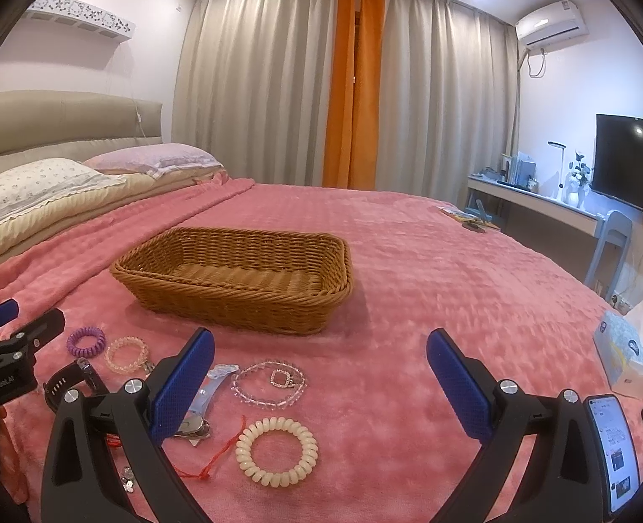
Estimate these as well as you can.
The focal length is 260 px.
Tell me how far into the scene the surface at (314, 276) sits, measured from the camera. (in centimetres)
37.1 cm

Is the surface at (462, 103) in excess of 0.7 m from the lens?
Yep

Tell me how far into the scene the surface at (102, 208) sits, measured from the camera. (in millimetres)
518 mm

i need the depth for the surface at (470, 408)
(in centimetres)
6.5 cm

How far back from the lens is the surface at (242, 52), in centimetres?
156.8 cm

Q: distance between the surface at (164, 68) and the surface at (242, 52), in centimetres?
68.1 cm

